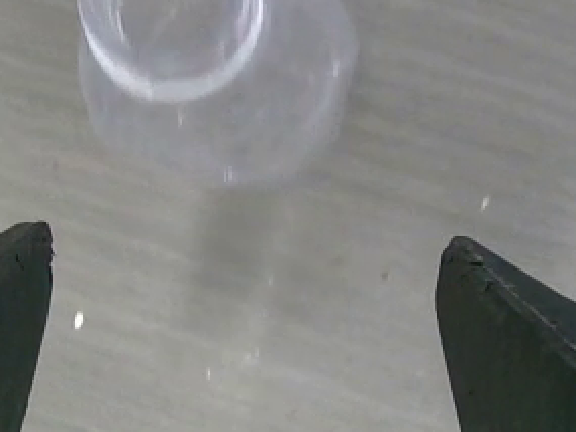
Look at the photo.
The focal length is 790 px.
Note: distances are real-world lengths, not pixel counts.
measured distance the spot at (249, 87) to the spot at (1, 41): 11.0 centimetres.
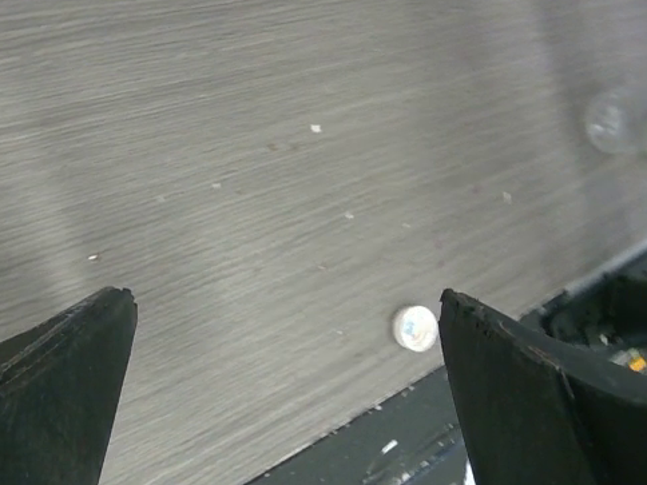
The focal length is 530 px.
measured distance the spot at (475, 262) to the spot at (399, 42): 17.7 centimetres.
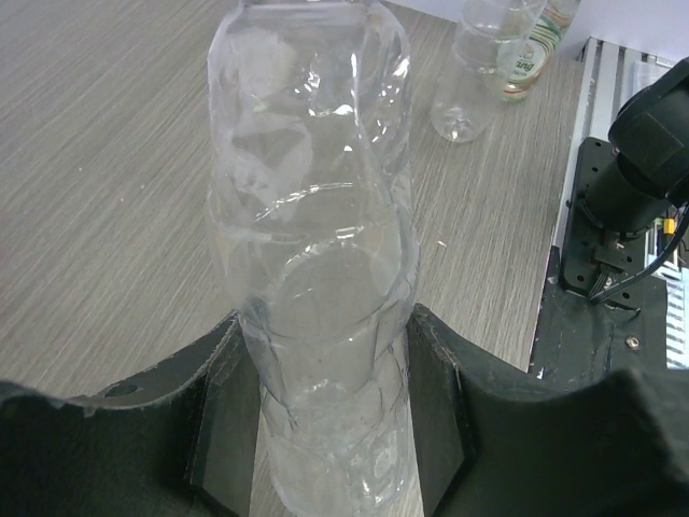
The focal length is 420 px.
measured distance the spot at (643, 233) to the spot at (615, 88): 23.7 centimetres.
